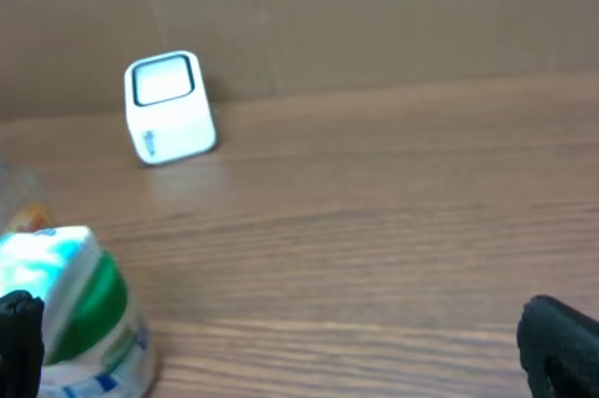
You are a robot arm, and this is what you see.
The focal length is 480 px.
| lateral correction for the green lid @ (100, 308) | left |
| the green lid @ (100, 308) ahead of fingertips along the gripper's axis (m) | 0.118 |
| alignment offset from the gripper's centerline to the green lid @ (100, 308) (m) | 0.102 left / 0.111 down |
